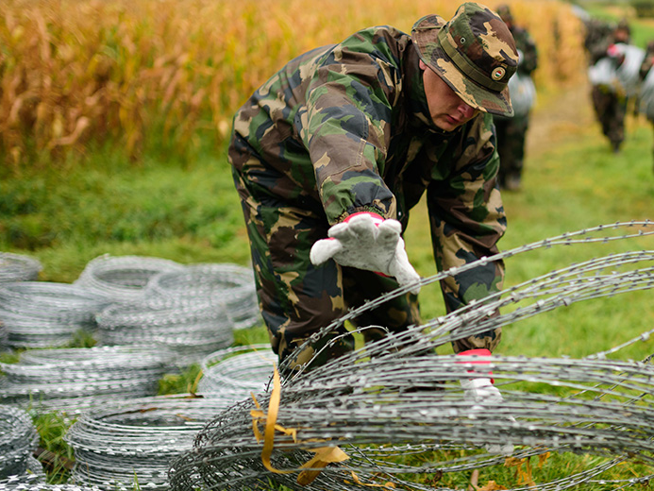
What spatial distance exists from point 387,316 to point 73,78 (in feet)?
20.6

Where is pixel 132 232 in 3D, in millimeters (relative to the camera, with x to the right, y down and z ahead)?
(-1875, -123, 6789)

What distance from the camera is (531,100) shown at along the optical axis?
8.96 meters

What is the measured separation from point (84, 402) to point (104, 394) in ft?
0.48

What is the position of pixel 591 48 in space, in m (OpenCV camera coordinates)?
(6.09, -4.54, 15.85)

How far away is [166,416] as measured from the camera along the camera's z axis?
10.9ft

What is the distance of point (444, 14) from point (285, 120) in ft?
46.1

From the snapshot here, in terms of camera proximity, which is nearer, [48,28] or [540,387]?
[540,387]

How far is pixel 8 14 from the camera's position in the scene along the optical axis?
800 centimetres

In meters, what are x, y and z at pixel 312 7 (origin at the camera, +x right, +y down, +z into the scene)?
(-0.26, -4.45, 13.02)

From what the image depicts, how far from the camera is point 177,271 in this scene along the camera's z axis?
5.33 meters

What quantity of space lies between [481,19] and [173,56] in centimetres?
723

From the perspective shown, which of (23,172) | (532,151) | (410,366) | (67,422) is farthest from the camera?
(532,151)

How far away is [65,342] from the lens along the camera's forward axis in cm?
445

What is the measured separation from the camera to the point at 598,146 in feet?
43.0

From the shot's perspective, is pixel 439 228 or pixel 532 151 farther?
pixel 532 151

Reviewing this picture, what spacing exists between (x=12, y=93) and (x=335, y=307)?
6.21m

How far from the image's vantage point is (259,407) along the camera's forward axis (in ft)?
6.84

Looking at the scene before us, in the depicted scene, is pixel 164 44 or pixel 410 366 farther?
pixel 164 44

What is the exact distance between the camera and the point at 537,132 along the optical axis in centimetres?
1526

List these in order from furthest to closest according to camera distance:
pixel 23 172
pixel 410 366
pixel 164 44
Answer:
1. pixel 164 44
2. pixel 23 172
3. pixel 410 366

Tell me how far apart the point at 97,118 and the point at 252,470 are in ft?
23.0

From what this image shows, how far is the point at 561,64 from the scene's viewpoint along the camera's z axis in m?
22.3
